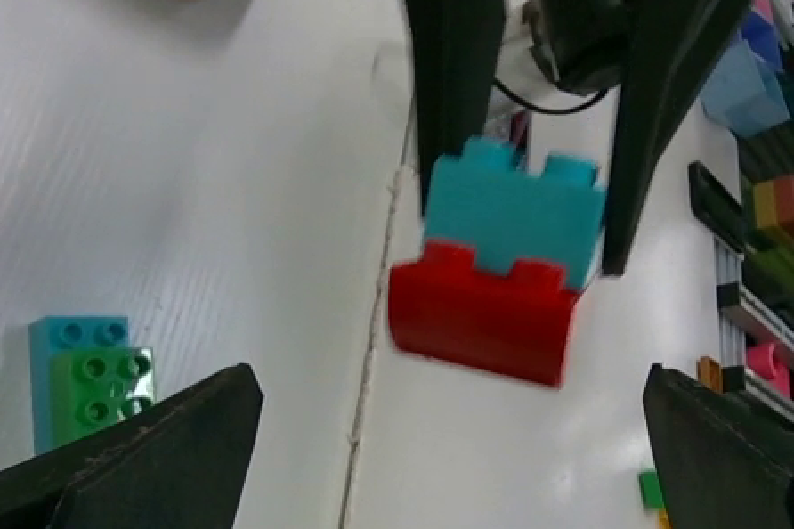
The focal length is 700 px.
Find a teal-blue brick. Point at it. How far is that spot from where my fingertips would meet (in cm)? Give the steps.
Where the fingertips would meet: at (448, 385), depth ≈ 14.9 cm
Teal-blue brick: at (499, 209), depth ≈ 12.7 cm
Ahead = object depth - fingertip depth = 12.7 - 14.9 = -2.2 cm
Right of the fingertips ≈ 1.0 cm
Down from the fingertips ≈ -3.5 cm
Total distance = sqrt(ahead^2 + right^2 + down^2) = sqrt((-2.2)^2 + 1.0^2 + (-3.5)^2) = 4.3 cm
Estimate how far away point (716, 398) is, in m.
0.122
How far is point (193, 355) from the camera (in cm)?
32.7
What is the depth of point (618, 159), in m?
0.131
